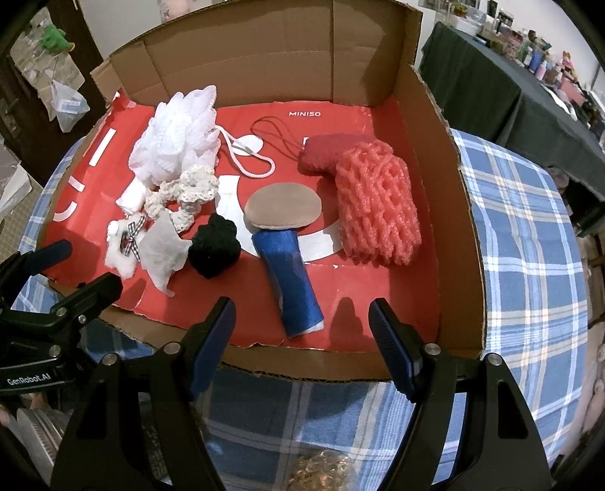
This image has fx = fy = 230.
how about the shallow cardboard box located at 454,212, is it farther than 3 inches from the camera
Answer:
yes
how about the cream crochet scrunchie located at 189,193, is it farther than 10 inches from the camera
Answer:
no
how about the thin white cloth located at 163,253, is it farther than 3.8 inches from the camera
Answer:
yes
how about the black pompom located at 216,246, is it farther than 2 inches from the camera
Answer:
yes
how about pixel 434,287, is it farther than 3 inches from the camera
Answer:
yes
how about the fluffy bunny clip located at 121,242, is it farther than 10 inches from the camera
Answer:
no
